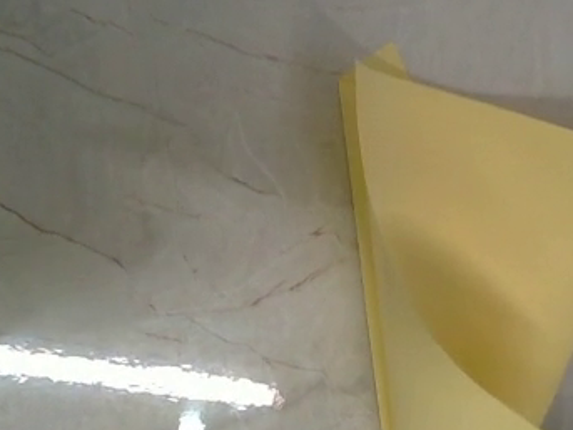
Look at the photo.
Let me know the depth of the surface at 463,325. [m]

0.154

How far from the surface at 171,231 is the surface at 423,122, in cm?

5.4

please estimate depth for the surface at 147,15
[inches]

4.2

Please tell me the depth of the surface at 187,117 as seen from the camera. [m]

0.115

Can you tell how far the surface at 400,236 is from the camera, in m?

0.138

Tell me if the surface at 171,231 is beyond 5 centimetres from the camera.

Yes

